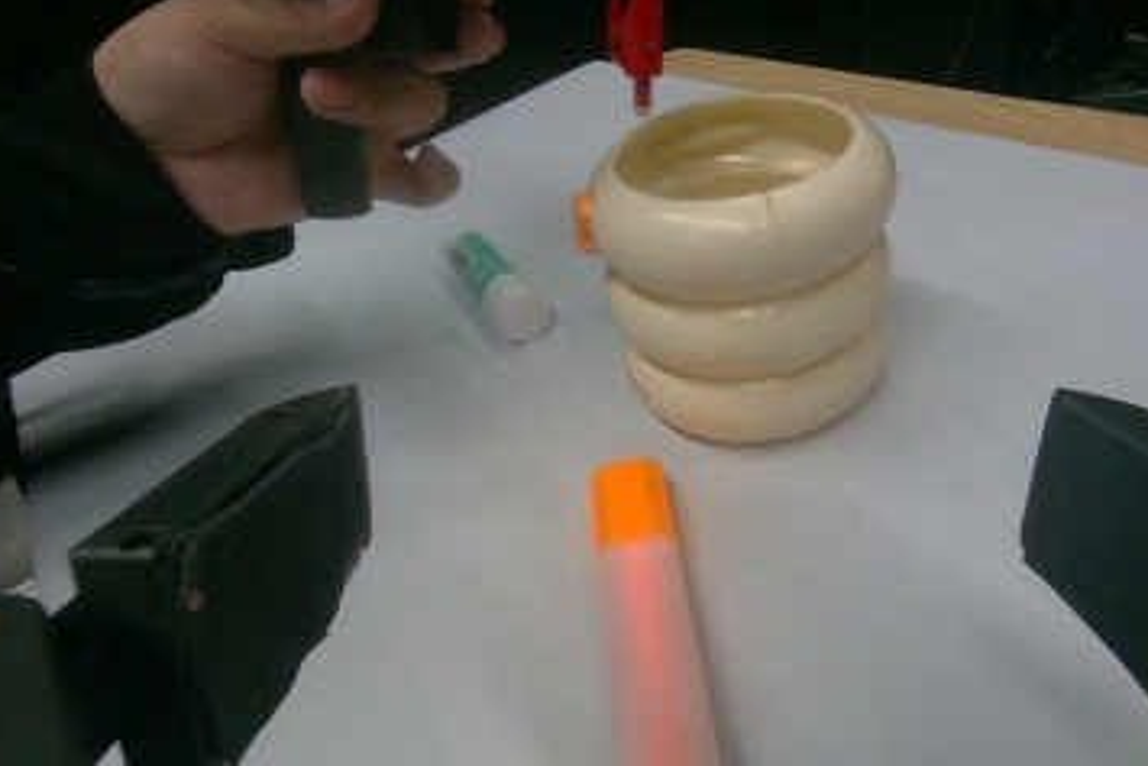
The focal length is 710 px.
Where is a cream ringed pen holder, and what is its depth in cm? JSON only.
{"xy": [735, 202], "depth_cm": 19.9}
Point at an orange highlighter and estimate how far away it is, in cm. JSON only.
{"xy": [664, 719], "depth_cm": 18.0}
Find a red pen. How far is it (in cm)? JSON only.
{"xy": [645, 50], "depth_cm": 20.6}
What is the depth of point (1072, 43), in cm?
165.5
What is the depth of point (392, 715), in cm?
21.1
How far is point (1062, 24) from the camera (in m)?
1.609
